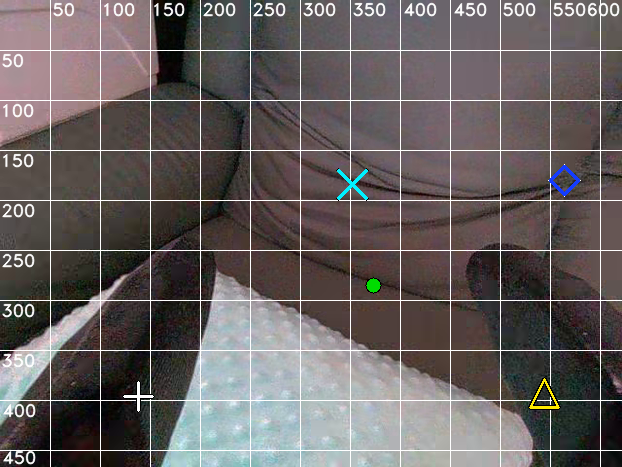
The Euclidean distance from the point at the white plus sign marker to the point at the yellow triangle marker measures 7.0 cm.
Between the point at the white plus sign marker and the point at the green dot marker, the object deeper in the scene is the point at the green dot marker.
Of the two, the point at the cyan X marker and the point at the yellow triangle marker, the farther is the point at the cyan X marker.
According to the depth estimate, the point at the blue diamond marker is 53.8 cm from the camera.
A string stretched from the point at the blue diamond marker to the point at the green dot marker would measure 30.2 cm.
